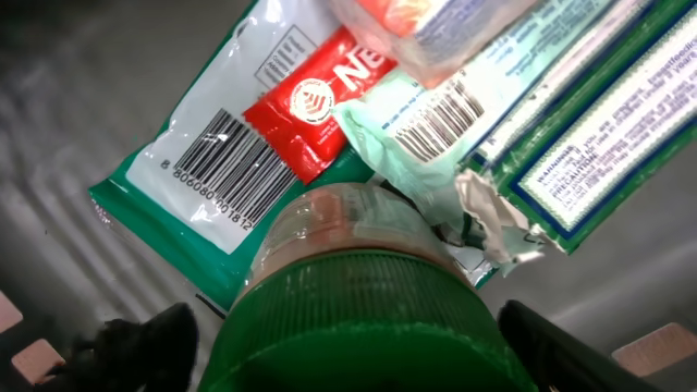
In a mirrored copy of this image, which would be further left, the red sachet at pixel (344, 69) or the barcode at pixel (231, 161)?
the red sachet

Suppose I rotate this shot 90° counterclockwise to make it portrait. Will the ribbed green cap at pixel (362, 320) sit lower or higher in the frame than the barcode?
higher

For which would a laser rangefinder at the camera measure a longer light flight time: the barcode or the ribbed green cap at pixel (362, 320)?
the barcode

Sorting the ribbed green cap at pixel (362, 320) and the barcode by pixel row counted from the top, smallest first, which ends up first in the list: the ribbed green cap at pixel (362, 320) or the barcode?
the barcode

